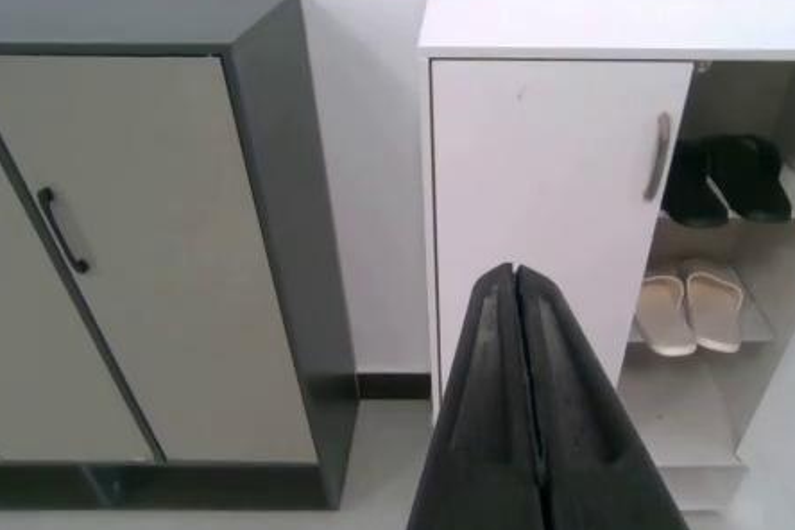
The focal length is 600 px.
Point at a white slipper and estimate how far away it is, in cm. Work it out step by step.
Position in the image: (713, 283)
Edge pixels: (688, 306), (740, 306)
Span in pixels = 740 - 688 = 52 px
True span: about 7.7 cm
Depth = focal length * true span / span in pixels = 600 * 7.7 / 52 = 88.8 cm
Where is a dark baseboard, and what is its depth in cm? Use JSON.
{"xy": [380, 384], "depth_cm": 119.5}
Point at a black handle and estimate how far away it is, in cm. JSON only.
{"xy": [81, 265], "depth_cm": 68.4}
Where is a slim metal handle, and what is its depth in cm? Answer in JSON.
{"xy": [666, 117], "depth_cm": 56.9}
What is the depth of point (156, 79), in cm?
54.7
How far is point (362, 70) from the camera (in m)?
0.817
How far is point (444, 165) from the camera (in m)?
0.599
